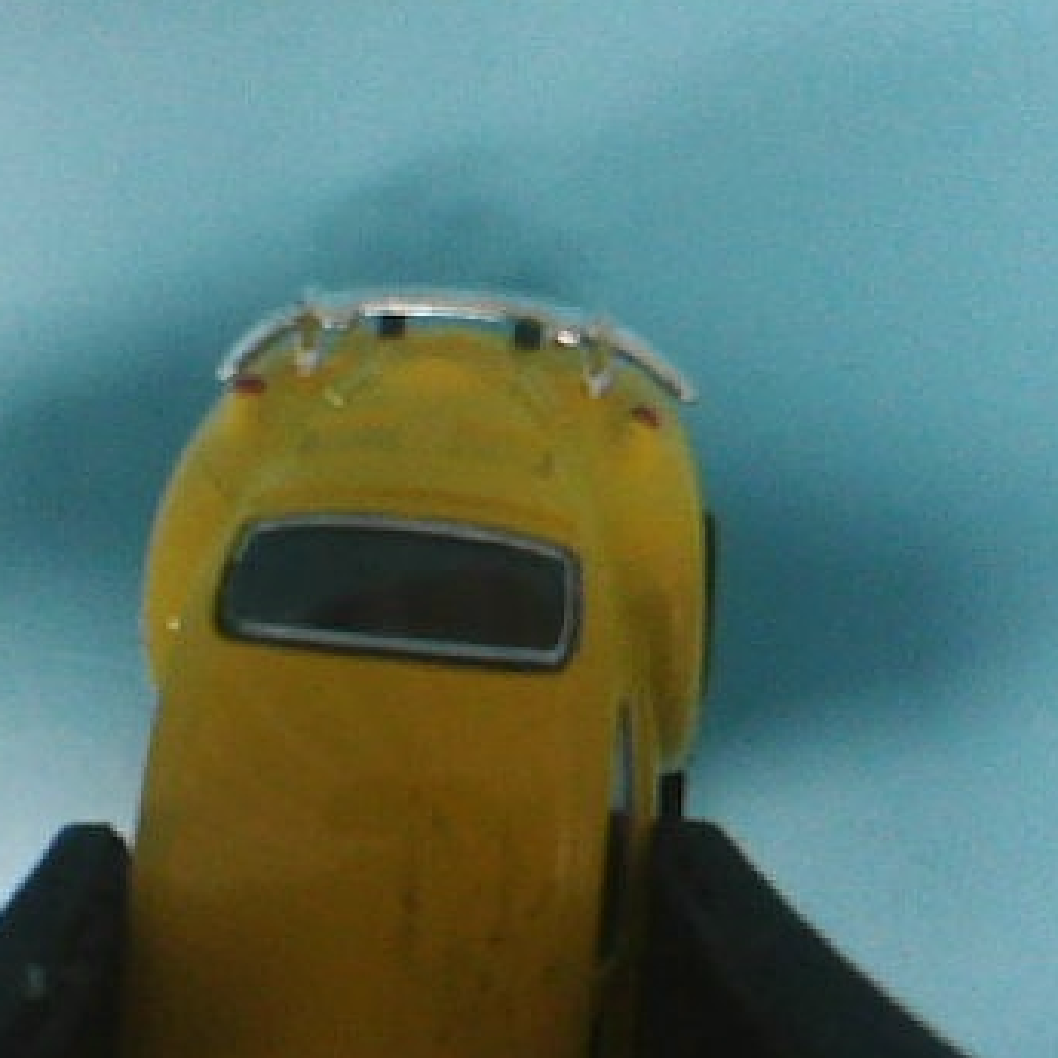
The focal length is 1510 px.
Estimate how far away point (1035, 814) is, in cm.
16.7
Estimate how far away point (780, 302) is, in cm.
16.0
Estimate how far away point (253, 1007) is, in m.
0.095
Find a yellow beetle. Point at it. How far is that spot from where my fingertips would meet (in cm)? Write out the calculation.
Where the fingertips would meet: pixel (379, 1012), depth ≈ 11.6 cm
Yellow beetle: pixel (427, 599), depth ≈ 10.4 cm
Ahead = object depth - fingertip depth = 10.4 - 11.6 = -1.2 cm
Right of the fingertips ≈ 0.3 cm
Down from the fingertips ≈ -3.2 cm
Straight-line distance = √(ahead² + right² + down²) = √((-1.2)² + 0.3² + (-3.2)²) = 3.4 cm
